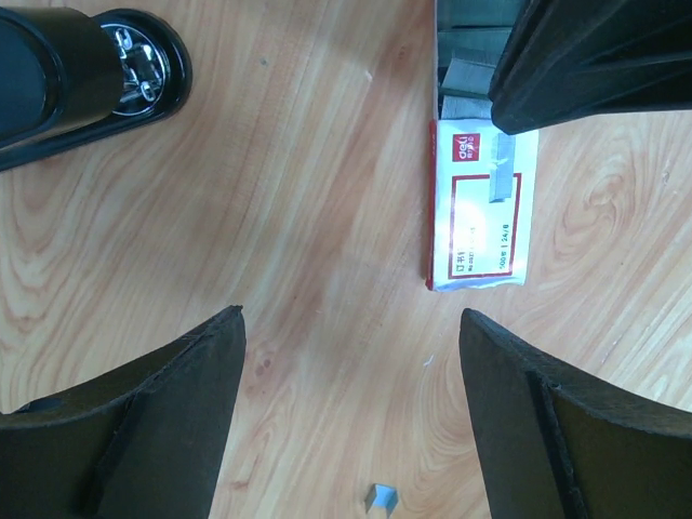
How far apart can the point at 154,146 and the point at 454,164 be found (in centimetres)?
11.3

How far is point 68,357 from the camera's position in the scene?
20.7 cm

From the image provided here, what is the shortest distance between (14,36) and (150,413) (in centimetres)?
8.5

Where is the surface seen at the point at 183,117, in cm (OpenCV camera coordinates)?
(-6.0, -5.2, 17.4)

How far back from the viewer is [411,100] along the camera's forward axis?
175 mm

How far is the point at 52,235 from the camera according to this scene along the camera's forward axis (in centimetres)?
18.7

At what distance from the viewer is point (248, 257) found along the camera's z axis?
0.639ft

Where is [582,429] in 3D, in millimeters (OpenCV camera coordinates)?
(36, 26, 70)

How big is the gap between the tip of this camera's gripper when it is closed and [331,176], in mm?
63

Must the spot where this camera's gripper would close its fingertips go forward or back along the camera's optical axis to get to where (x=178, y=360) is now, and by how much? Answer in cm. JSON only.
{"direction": "back", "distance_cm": 5.1}

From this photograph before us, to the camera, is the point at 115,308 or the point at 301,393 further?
the point at 301,393

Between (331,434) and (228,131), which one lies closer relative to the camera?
(228,131)

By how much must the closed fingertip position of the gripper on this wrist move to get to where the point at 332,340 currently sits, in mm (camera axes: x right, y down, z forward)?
(-8, 17, 61)

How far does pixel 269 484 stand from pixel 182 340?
16.1cm

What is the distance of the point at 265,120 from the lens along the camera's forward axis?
0.576 feet

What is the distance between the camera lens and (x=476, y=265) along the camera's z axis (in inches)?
7.39

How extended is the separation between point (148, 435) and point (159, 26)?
13.8cm

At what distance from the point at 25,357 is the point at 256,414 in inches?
4.13

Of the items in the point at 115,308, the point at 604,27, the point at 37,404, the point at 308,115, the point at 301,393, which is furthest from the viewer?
the point at 301,393

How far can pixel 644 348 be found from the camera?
0.221m

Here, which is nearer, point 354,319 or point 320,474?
point 354,319

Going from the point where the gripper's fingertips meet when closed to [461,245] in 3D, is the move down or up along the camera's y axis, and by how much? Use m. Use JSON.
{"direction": "up", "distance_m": 0.024}

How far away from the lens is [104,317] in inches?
7.93

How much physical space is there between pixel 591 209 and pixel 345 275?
108 millimetres

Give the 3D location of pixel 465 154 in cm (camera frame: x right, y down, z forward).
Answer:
(4.4, -3.9, 17.1)

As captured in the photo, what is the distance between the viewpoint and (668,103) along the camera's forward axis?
4.69 inches

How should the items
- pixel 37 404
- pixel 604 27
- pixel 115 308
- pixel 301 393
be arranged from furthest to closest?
1. pixel 301 393
2. pixel 115 308
3. pixel 604 27
4. pixel 37 404
